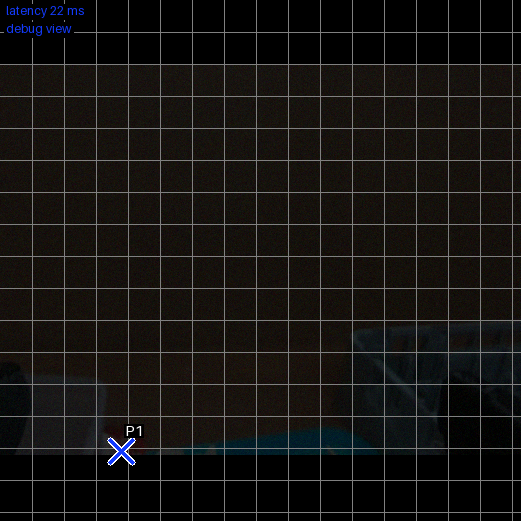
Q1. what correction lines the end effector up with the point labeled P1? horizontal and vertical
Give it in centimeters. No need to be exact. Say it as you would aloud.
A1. eleven centimetres left; thirty centimetres down

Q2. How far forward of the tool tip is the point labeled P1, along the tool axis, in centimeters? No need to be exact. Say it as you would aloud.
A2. twenty-one centimetres

